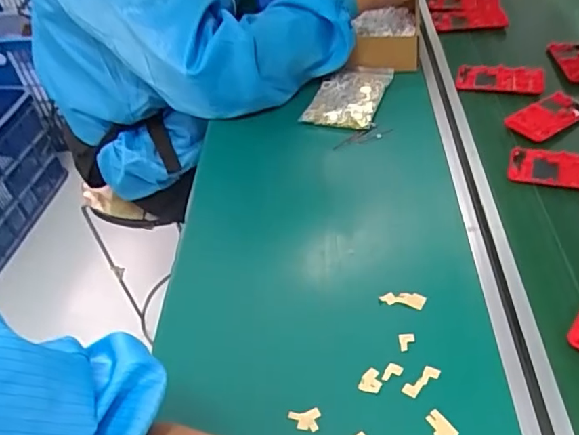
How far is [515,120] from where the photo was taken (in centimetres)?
67.4

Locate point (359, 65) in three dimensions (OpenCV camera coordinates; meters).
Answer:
(0.111, -0.225, 0.817)

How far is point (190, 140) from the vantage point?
97.0cm

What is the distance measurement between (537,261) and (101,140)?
0.720 m

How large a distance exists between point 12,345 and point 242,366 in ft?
3.427

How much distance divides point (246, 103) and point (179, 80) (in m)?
0.087

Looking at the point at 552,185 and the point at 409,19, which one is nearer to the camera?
the point at 552,185

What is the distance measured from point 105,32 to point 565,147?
0.611m

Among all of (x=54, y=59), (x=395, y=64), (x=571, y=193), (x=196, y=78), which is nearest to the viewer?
(x=571, y=193)

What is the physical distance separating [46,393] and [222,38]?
0.523 m

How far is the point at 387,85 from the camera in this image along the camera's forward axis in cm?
76.0

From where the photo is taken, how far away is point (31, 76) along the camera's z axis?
6.320 feet

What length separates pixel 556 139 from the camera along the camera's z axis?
0.632 m

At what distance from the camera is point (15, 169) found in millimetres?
1844

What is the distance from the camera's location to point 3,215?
1.686 metres

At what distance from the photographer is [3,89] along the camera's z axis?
6.338 feet

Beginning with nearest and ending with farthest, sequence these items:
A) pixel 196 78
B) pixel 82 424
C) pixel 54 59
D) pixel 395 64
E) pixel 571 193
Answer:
pixel 82 424
pixel 571 193
pixel 196 78
pixel 395 64
pixel 54 59

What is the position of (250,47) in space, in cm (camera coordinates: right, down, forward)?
(-3.9, -20.3, 69.0)

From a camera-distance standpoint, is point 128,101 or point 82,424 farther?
point 128,101

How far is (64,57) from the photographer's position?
0.890 metres

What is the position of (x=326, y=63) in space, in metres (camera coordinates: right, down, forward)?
(0.059, -0.216, 0.784)

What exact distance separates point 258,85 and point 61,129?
1.393 meters

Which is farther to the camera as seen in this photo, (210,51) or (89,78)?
(89,78)
